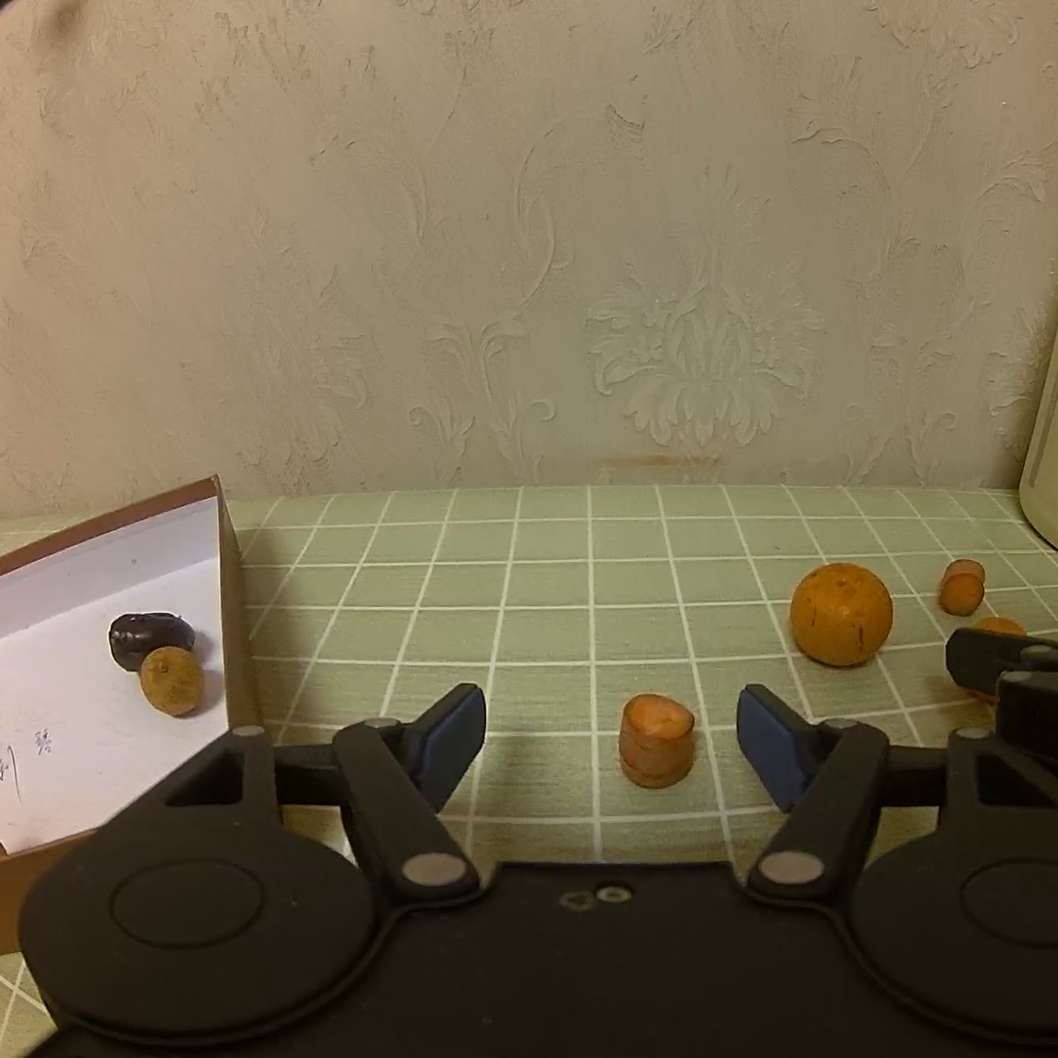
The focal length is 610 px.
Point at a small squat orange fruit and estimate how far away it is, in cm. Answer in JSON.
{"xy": [840, 615], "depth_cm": 21.0}
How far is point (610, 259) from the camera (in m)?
0.304
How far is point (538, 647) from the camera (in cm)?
23.4
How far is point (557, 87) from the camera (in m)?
0.249
